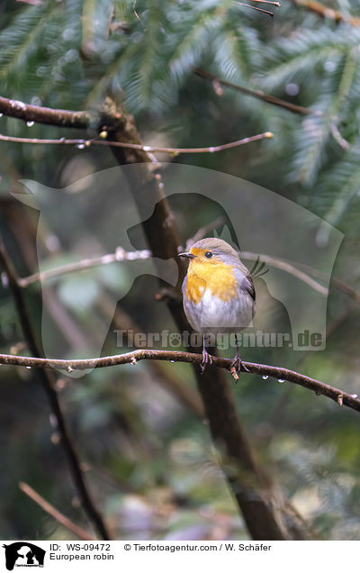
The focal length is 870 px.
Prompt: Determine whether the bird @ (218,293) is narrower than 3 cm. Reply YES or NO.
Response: NO.

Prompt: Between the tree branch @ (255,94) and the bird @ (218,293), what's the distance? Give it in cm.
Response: 25.9 cm.

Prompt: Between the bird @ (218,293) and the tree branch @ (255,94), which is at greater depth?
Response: The tree branch.

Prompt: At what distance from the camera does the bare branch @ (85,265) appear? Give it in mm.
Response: 888 mm.

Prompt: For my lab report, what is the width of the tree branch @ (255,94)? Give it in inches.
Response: 0.3 in.

